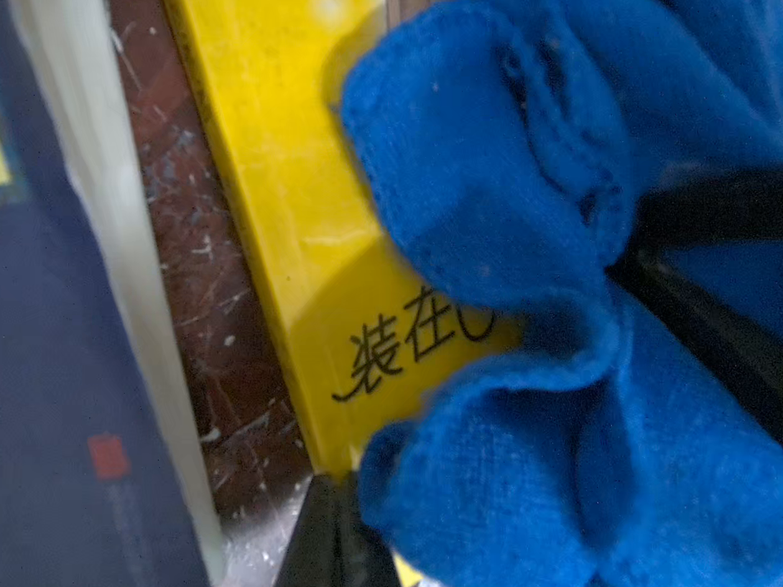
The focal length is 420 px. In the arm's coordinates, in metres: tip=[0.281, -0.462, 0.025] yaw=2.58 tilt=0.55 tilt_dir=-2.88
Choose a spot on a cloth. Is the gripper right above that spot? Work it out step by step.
Cloth: at (487, 140)
Spot straight below the gripper: (338, 493)
Gap right in the picture ≈ 0.032 m
Gap up in the picture ≈ 0.075 m
Picture right, in the arm's axes = (cos(yaw), sin(yaw)) = (cos(2.58), sin(2.58)) = (-0.846, 0.533)
Picture up, in the arm's axes = (-sin(yaw), cos(yaw)) = (-0.533, -0.846)
Move = gap right × picture right + gap up × picture up = 0.032 × (-0.846, 0.533) + 0.075 × (-0.533, -0.846) = (-0.067, -0.046) m
Goal = tip + move = (0.281, -0.462) + (-0.067, -0.046) = (0.214, -0.508) m
Distance to move = √((-0.067)² + (-0.046)²) = 0.081 m
Lined up (within 0.02 m)? 0.081 ≥ 0.02, so no
